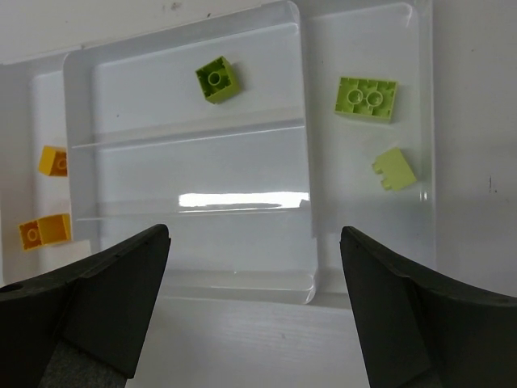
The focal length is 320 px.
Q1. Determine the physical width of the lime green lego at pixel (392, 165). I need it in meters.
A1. approx. 0.020 meters

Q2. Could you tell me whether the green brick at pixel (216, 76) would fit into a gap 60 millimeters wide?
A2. yes

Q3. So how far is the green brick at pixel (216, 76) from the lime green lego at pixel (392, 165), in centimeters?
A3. approx. 18.4 centimeters

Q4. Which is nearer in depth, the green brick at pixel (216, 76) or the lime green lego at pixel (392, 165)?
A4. the lime green lego

